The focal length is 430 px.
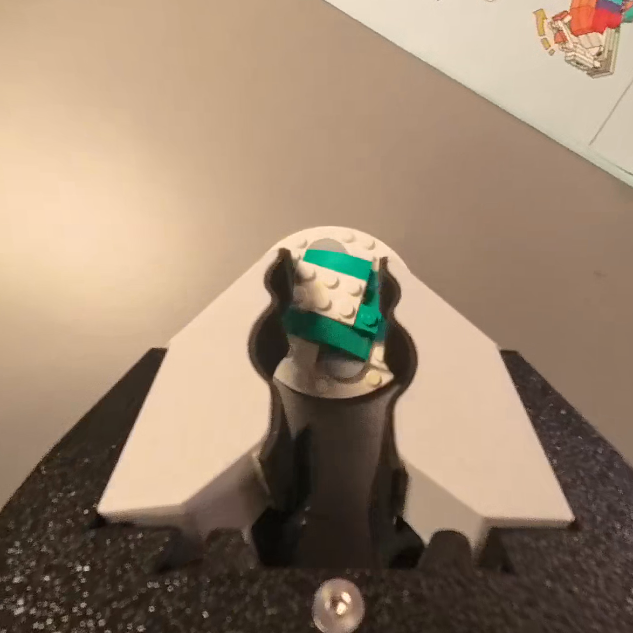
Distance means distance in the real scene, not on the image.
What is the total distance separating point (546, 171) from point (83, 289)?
7.38 inches

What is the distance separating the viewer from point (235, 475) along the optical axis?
0.228ft

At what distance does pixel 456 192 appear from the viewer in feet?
0.567

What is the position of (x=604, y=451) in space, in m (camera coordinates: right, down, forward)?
(0.049, 0.022, 0.071)

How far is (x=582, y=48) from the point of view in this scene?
186mm

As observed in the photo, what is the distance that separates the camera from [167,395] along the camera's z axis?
0.084 m

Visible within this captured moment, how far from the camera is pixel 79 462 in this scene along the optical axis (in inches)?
2.84

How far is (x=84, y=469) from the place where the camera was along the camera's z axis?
0.071m

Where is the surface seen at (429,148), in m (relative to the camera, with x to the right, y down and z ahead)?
(0.048, -0.071, 0.178)

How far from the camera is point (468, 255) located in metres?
0.166

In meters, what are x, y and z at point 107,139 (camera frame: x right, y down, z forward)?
(-0.082, -0.071, 0.173)

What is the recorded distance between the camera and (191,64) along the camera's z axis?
0.184 meters

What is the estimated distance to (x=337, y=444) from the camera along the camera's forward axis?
14.7 centimetres
